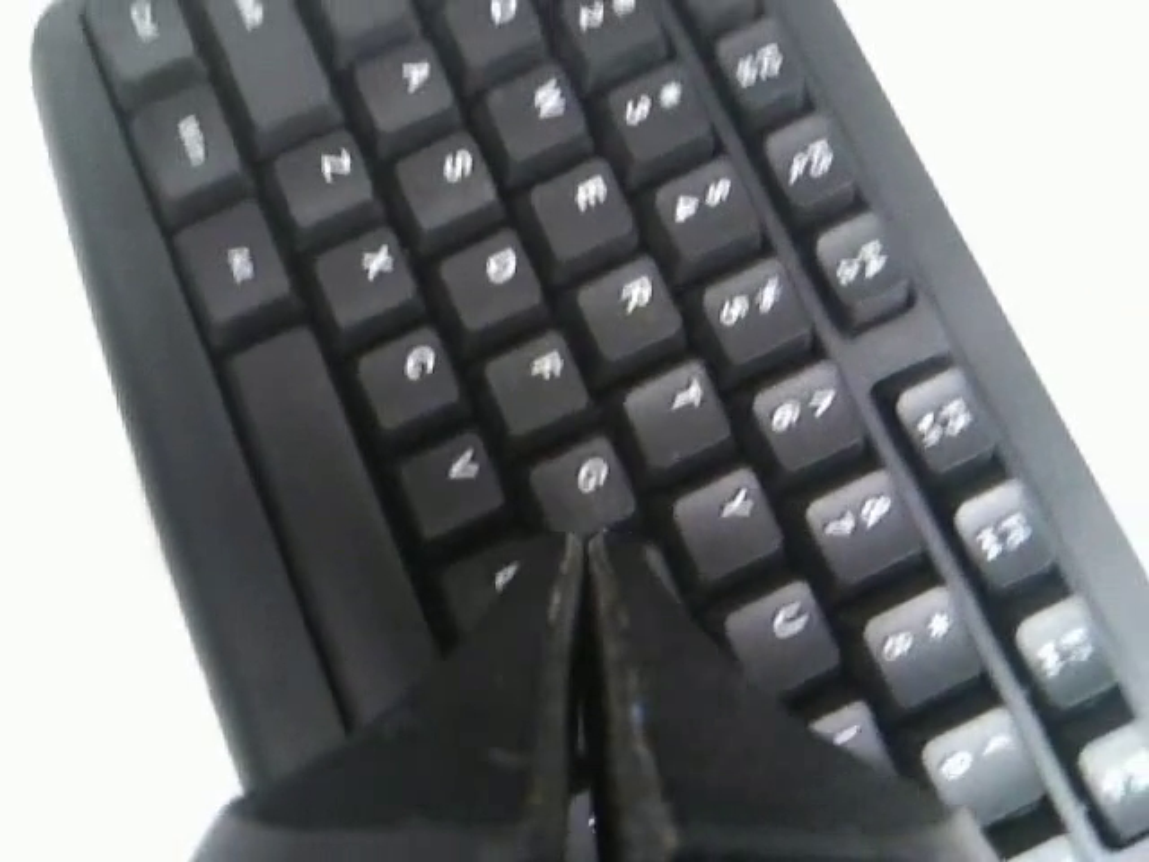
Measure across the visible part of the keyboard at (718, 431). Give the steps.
Actual size ≈ 15.5 cm
Endpoints: (130, 431), (1065, 431)
Size in the image = 1065 − 130 = 935 px
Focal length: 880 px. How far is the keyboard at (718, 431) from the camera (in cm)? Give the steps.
Depth = focal length × actual size ÷ size in the image = 880 × 15.5 ÷ 935 = 14.6 cm
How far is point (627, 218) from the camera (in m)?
0.149
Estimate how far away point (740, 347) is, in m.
0.145
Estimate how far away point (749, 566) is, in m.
0.139
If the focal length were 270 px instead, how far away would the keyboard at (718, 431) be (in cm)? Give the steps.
Depth = focal length × actual size ÷ size in the image = 270 × 15.5 ÷ 935 = 4.5 cm
